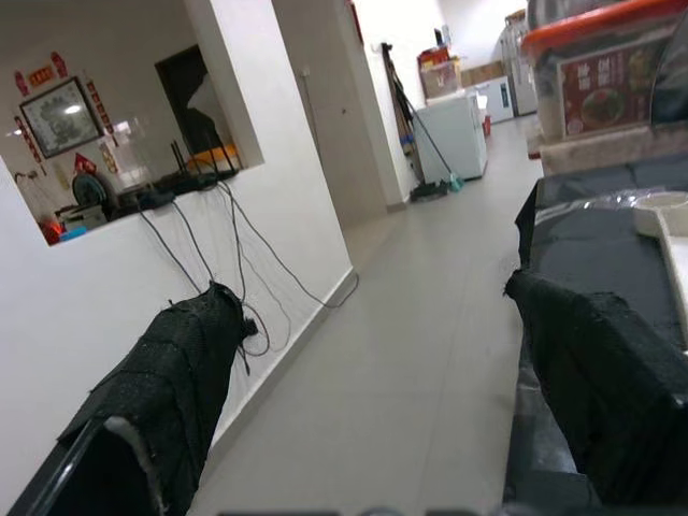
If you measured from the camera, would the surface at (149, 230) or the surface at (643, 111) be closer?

That's the surface at (643, 111).

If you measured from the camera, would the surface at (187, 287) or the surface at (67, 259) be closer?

That's the surface at (67, 259).

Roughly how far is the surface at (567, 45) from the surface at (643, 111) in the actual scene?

roughly 23.7 cm

